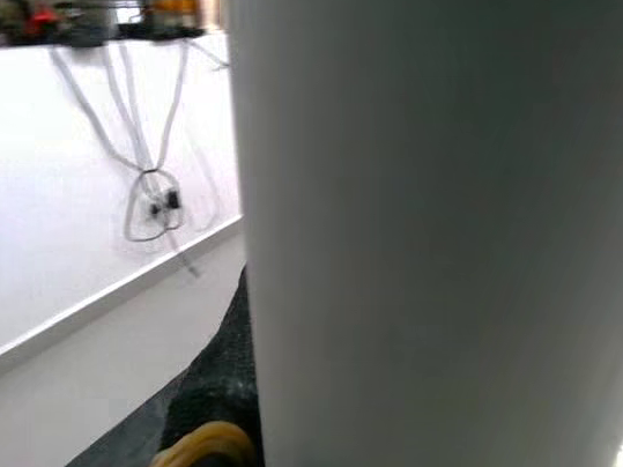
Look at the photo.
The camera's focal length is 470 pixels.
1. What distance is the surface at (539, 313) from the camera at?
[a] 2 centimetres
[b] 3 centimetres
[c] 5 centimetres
[c]
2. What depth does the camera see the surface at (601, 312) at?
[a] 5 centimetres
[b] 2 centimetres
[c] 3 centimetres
[a]
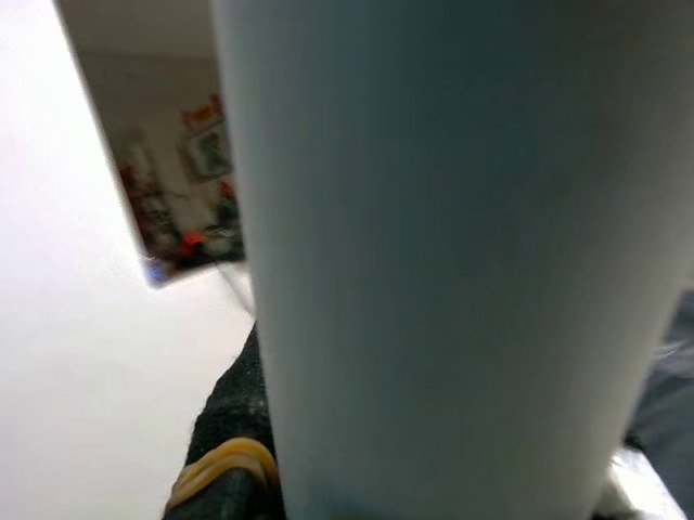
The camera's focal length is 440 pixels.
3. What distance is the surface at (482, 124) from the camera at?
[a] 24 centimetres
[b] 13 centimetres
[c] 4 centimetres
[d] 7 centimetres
[c]
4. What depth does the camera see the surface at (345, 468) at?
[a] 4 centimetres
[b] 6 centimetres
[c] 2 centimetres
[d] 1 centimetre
[b]
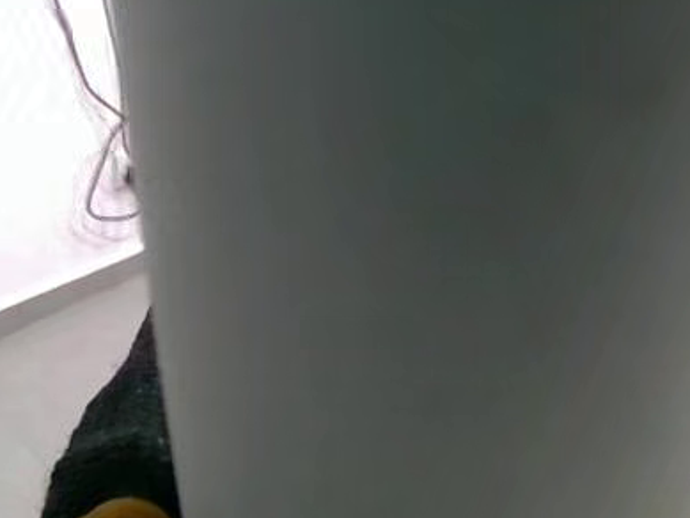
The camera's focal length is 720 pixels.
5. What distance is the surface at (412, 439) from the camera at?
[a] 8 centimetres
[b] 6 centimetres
[b]
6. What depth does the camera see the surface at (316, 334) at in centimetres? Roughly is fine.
5 centimetres
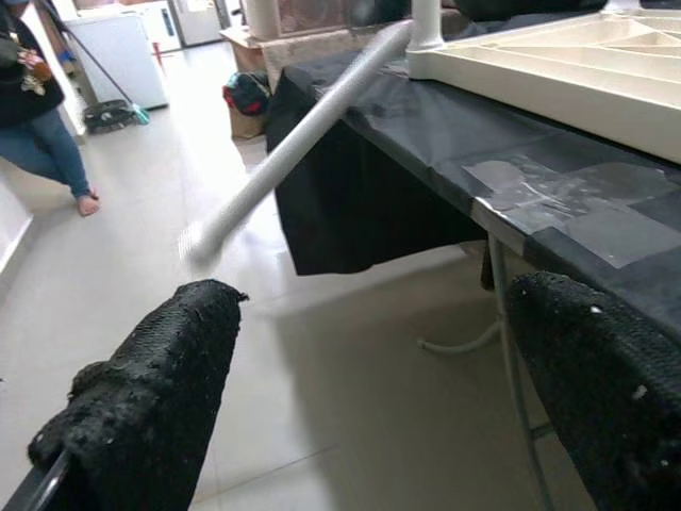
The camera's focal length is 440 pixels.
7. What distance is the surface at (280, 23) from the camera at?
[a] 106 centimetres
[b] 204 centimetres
[a]
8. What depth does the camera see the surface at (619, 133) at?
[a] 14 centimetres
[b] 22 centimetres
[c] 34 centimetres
[c]
